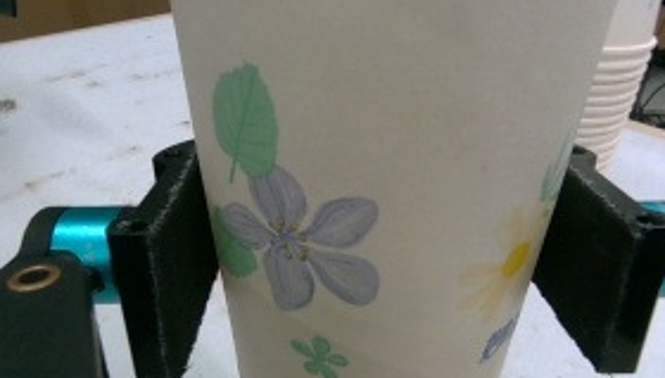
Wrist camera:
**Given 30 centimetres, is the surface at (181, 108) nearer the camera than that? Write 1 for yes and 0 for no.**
0

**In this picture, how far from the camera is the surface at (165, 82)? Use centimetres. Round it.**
46 centimetres

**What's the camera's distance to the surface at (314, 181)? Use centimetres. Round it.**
7 centimetres

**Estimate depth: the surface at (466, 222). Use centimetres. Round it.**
7 centimetres

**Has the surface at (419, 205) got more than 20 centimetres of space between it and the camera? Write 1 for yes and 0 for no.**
0

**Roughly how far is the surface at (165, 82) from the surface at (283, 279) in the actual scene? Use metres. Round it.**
0.43 metres

